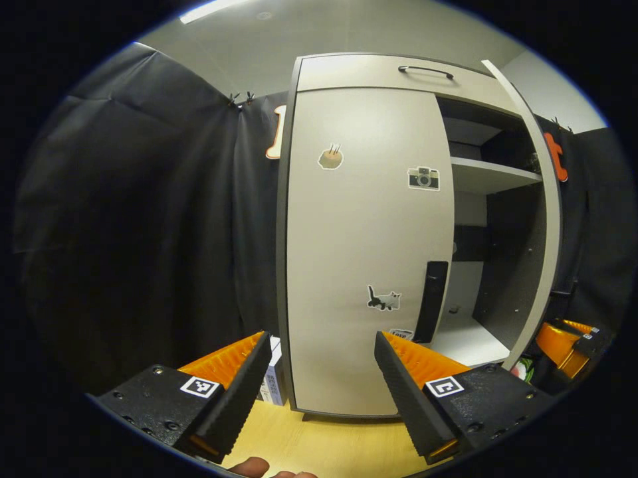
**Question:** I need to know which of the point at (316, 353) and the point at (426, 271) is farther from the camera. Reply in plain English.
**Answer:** Seen from the camera, of the point at (316, 353) and the point at (426, 271) the further one is the point at (316, 353).

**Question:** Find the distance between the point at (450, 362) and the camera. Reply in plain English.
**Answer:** The camera sees the point at (450, 362) at a depth of 0.081 metres.

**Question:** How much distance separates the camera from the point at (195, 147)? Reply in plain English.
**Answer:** The point at (195, 147) lies at roughly 0.557 metres from the camera.

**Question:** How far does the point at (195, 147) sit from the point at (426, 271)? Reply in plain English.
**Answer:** The point at (426, 271) and the point at (195, 147) sit about 0.745 metres from each other.

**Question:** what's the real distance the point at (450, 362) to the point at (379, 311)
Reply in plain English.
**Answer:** The distance of the point at (450, 362) from the point at (379, 311) is about 0.216 metres.

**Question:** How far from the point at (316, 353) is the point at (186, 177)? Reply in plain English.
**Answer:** Taking depth into account, the point at (186, 177) and the point at (316, 353) are 0.646 metres apart.

